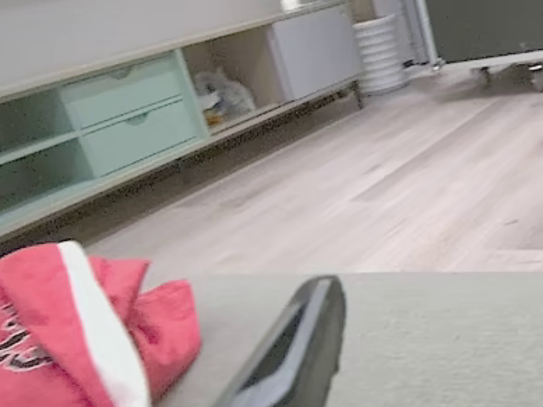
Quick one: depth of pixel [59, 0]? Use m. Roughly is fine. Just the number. 2.6
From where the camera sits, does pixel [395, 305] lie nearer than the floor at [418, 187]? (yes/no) Yes
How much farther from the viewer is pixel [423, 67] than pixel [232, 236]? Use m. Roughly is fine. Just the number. 1.7
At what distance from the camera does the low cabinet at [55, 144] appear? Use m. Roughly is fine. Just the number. 2.3
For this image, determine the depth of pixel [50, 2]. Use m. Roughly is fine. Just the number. 2.6
